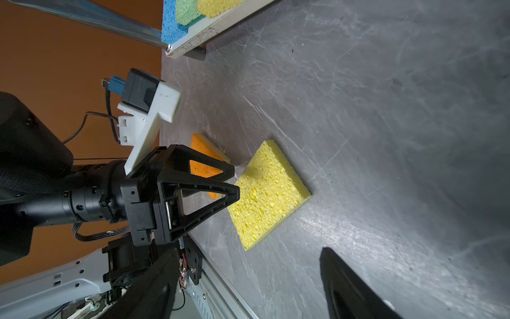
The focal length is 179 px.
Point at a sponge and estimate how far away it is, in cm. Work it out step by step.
Position in the image: (267, 190)
Opposite edges: (241, 174), (282, 221)
Span in the image = sqrt((282 - 241)^2 + (221 - 174)^2) = 62 px
Actual span ≈ 7.7 cm
Distance = focal length * actual span / span in the image = 179 * 7.7 / 62 = 22.2 cm
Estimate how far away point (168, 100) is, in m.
0.162
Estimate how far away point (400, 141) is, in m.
0.129
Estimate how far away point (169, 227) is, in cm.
16.4
